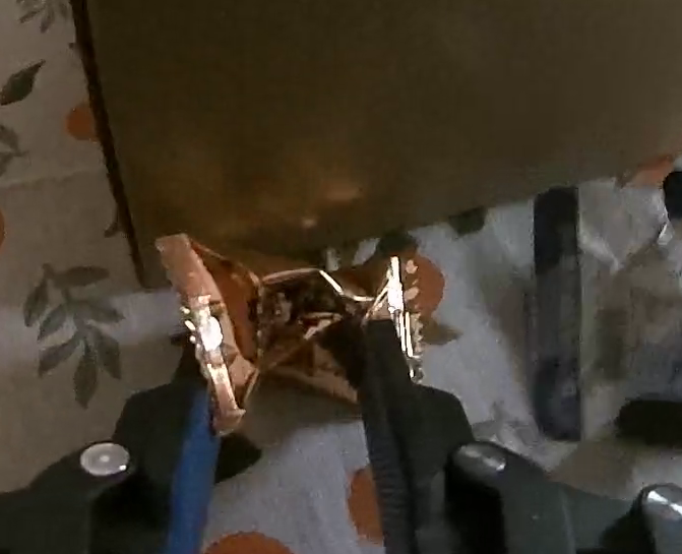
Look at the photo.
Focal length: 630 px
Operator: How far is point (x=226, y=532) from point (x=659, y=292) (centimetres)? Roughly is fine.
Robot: Approximately 11cm
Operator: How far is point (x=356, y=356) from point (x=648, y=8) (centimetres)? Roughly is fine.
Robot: Approximately 9cm
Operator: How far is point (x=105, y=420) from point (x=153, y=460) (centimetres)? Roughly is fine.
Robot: Approximately 5cm
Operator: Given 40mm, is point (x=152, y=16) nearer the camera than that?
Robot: No
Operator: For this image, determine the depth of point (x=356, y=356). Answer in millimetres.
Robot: Approximately 119mm
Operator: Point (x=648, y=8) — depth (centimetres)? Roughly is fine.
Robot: Approximately 11cm
